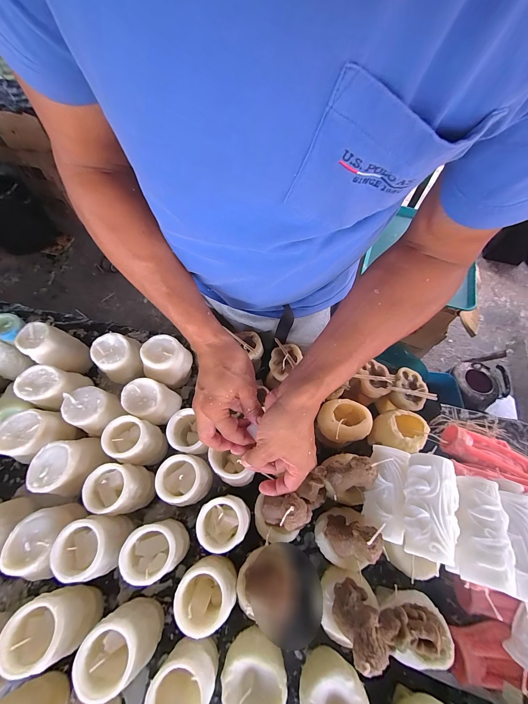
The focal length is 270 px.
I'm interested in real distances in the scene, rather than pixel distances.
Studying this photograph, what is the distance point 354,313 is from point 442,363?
123.1 centimetres

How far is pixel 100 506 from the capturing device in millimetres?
353

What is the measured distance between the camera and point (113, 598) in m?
0.383

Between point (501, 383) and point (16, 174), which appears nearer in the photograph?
point (501, 383)

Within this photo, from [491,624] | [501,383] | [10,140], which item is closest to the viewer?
[491,624]

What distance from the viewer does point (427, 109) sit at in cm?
14.6

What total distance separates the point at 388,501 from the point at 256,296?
0.308 metres

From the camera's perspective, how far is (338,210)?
0.212 meters

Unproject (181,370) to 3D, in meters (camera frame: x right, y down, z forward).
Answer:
(-0.145, 0.032, 0.472)

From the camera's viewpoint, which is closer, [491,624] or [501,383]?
[491,624]

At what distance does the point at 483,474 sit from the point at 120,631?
0.514 metres

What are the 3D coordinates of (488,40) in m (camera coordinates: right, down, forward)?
(0.101, -0.140, 0.121)

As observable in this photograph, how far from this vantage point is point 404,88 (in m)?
0.140

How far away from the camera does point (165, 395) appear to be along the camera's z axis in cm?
42.8

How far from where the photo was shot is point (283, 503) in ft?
1.099

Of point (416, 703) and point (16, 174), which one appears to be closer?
point (416, 703)

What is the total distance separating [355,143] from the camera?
159mm

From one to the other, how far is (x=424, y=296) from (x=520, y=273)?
1.836 metres

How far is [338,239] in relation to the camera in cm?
26.0

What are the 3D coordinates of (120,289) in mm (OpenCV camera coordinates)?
(-773, -336, 1453)

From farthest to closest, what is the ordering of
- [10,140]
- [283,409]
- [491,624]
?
[10,140], [491,624], [283,409]

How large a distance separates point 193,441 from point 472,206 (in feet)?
1.484

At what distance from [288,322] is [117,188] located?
28.6 centimetres
